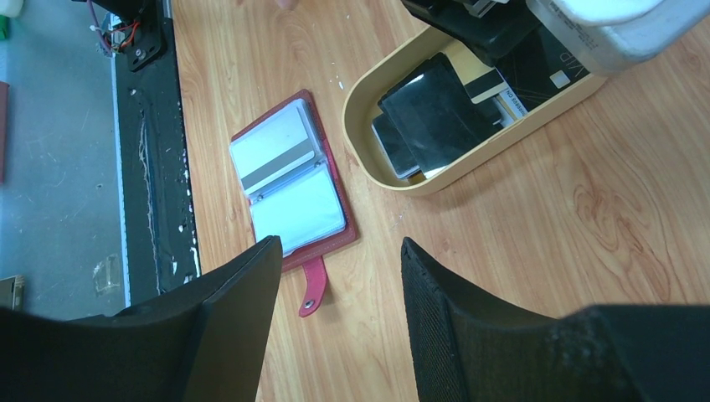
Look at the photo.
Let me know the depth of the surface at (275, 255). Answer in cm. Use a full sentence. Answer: From the viewpoint of this photo, the surface at (275, 255) is 13.6 cm away.
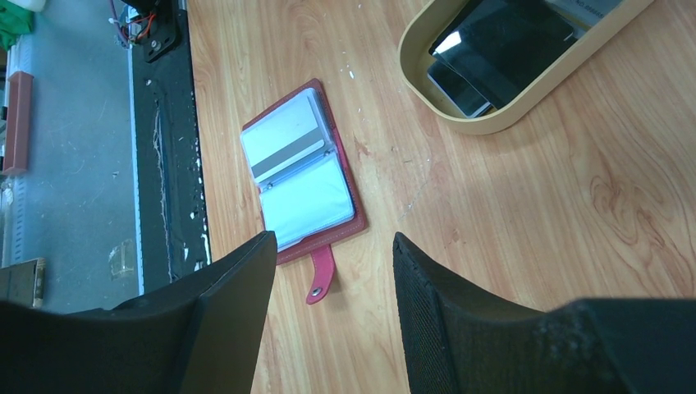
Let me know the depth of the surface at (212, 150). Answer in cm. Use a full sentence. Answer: From the viewpoint of this photo, the surface at (212, 150) is 41.5 cm away.
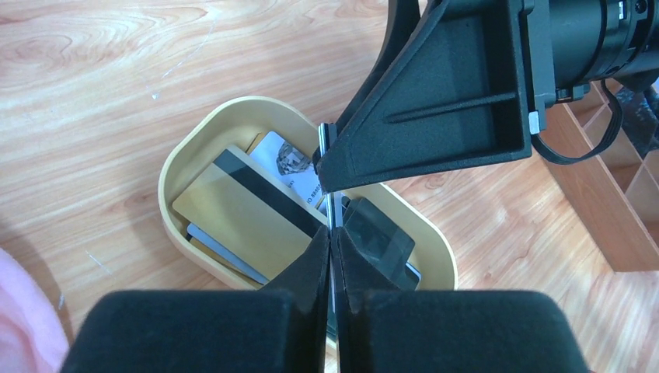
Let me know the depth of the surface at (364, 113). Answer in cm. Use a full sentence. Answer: From the viewpoint of this photo, the surface at (364, 113) is 13.1 cm away.
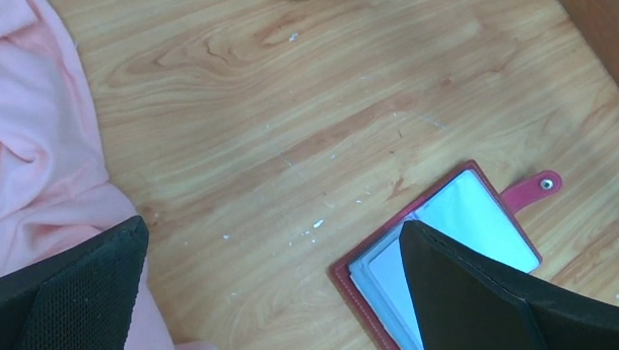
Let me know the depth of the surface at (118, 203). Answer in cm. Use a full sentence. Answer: From the viewpoint of this photo, the surface at (118, 203) is 27.5 cm away.
